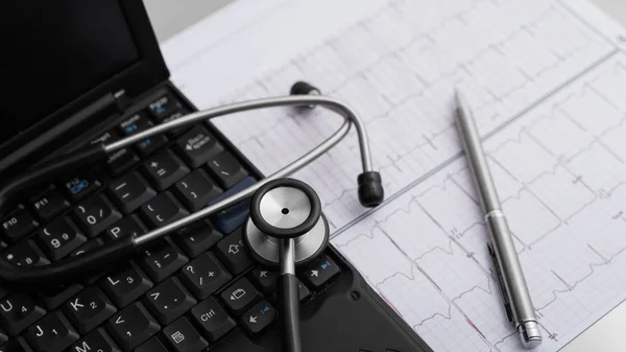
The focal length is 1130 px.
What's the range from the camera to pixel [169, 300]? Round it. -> Approximately 49 cm.
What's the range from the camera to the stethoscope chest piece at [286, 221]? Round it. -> Approximately 50 cm.
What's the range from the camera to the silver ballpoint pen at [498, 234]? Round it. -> Approximately 53 cm.
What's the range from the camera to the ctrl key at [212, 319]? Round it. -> Approximately 49 cm.
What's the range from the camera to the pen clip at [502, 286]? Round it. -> Approximately 52 cm.
